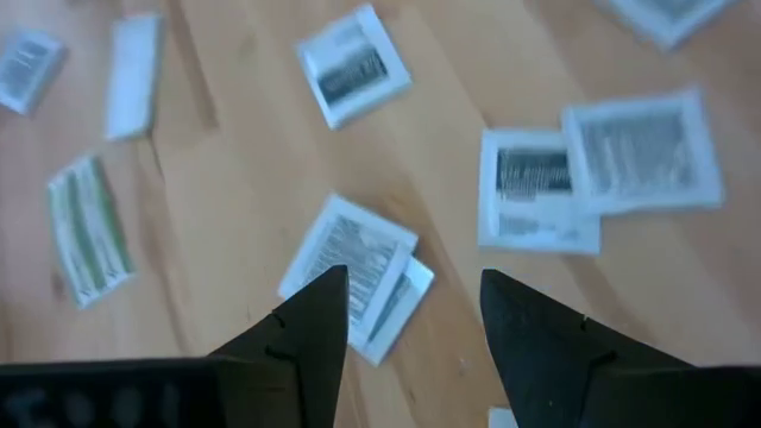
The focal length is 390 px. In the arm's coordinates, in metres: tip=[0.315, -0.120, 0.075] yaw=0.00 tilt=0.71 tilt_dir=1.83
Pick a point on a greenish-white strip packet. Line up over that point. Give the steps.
Greenish-white strip packet: at (96, 263)
Spot straight below the gripper: (440, 307)
Offset right in the image ≈ -0.196 m
Offset up in the image ≈ 0.030 m
Image right, in the arm's axes = (cos(yaw), sin(yaw)) = (cos(0.00), sin(0.00)) = (1.000, 0.000)
Image up, in the arm's axes = (-sin(yaw), cos(yaw)) = (0.000, 1.000)
Move = offset right · image right + offset up · image up = -0.196 · (1.000, 0.000) + 0.030 · (0.000, 1.000) = (-0.196, 0.030) m
New position = tip + move = (0.315, -0.120) + (-0.196, 0.030) = (0.119, -0.090) m
Length of the move = √((-0.196)² + 0.030²) = 0.198 m
Lined up before the move (within 0.02 m)? 0.198 ≥ 0.02, so no
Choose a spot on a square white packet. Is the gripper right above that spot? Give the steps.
Square white packet: at (358, 75)
Spot straight below the gripper: (440, 307)
Offset right in the image ≈ -0.036 m
Offset up in the image ≈ 0.122 m
Image right, in the arm's axes = (cos(yaw), sin(yaw)) = (cos(0.00), sin(0.00)) = (1.000, 0.000)
Image up, in the arm's axes = (-sin(yaw), cos(yaw)) = (0.000, 1.000)
Move = offset right · image right + offset up · image up = -0.036 · (1.000, 0.000) + 0.122 · (0.000, 1.000) = (-0.036, 0.122) m
New position = tip + move = (0.315, -0.120) + (-0.036, 0.122) = (0.279, 0.002) m
Length of the move = √((-0.036)² + 0.122²) = 0.127 m
Lined up (within 0.02 m)? 0.127 ≥ 0.02, so no
